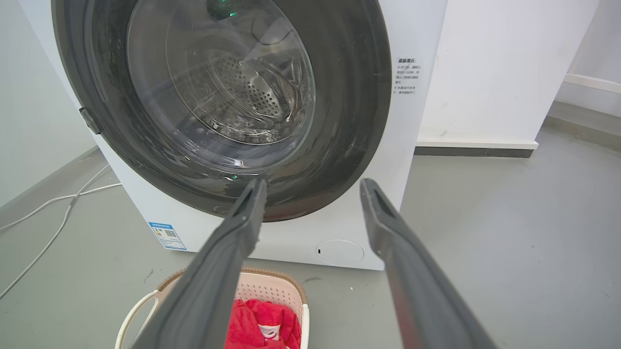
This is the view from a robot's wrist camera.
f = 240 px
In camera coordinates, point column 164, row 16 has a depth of 345 mm.
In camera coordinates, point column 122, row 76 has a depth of 385 mm.
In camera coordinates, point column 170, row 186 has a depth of 486 mm.
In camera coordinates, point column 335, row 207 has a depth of 489 mm.
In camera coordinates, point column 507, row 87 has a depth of 858 mm.
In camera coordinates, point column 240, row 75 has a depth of 407 mm.
